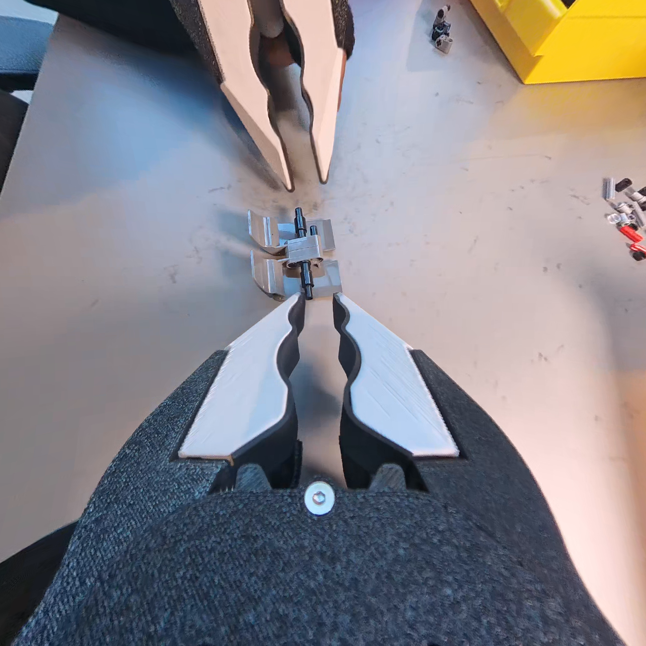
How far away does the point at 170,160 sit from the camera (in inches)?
7.48

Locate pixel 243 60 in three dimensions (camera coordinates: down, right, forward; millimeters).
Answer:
(-143, -44, 148)

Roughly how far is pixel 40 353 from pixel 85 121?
0.549ft

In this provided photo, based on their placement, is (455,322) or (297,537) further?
(455,322)

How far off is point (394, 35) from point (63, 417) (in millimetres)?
405

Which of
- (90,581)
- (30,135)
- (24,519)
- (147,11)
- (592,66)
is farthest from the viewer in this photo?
(592,66)

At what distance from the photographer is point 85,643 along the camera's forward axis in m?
0.04

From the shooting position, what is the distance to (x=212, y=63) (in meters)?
0.15

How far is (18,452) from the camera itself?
0.421ft

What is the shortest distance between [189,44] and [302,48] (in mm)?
145

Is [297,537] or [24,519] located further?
[24,519]

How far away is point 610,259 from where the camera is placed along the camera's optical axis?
0.677ft

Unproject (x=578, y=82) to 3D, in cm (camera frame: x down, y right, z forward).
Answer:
(-24.3, 25.8, 27.4)

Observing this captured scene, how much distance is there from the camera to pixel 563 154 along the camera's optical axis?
0.779 ft

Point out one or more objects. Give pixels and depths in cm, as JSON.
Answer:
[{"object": "box", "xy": [576, 38], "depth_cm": 22.7}]

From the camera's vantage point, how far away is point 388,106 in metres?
0.23

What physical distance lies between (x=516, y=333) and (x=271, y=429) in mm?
179

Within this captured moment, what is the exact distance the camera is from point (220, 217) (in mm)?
181
